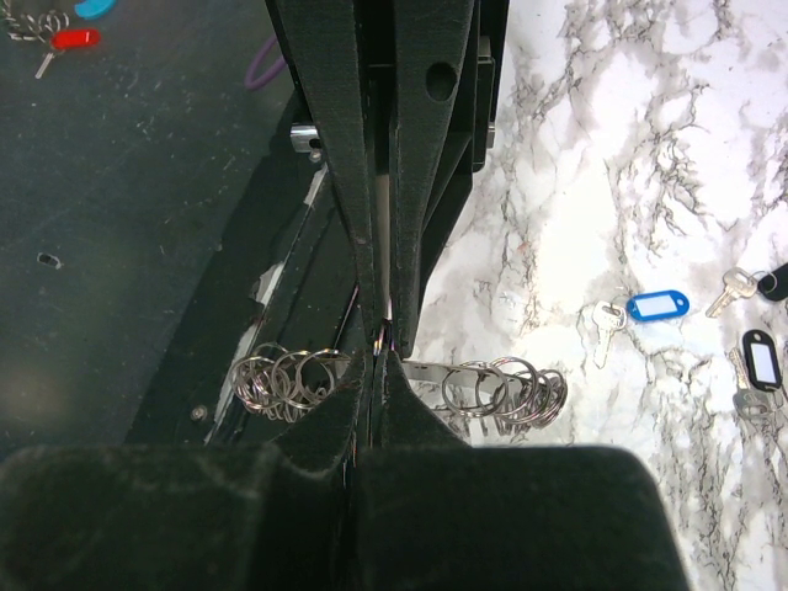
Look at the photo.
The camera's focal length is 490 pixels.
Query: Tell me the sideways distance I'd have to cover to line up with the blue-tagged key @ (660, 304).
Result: 21.3 cm right
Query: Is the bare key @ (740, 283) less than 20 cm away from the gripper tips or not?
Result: no
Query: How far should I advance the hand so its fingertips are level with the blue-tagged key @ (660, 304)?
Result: 15.5 cm
